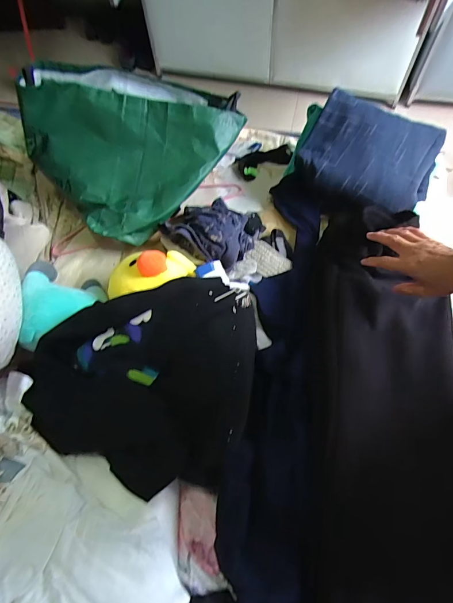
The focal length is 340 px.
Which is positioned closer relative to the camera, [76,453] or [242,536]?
[242,536]

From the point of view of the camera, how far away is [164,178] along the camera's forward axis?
701 mm

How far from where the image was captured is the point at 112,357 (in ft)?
1.645

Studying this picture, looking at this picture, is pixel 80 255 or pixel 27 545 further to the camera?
pixel 80 255

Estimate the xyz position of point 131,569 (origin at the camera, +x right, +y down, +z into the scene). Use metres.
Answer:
(-0.115, 0.326, 0.414)

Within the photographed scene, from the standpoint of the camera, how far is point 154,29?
169.3 centimetres

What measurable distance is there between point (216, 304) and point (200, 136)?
37.7 centimetres

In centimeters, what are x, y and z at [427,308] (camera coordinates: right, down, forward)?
(33.8, 1.2, 57.3)

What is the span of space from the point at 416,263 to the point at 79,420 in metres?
0.538

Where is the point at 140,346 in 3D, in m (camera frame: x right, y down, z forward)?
(-0.122, 0.063, 0.486)

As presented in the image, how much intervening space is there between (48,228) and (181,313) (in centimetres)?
44.5

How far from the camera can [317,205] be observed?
696mm

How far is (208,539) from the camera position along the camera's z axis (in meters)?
0.478

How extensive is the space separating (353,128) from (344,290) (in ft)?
1.032

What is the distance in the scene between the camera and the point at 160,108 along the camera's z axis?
657 millimetres

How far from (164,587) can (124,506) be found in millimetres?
104

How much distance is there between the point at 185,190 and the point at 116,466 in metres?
0.509

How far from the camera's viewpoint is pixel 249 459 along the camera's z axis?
47.9 centimetres

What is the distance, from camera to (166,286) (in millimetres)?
523

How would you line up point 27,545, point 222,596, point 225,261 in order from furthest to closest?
point 225,261 > point 222,596 > point 27,545

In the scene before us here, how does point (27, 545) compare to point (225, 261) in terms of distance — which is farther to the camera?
point (225, 261)

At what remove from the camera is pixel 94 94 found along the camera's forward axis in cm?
65.9

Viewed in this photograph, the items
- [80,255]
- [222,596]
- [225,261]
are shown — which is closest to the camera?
[222,596]
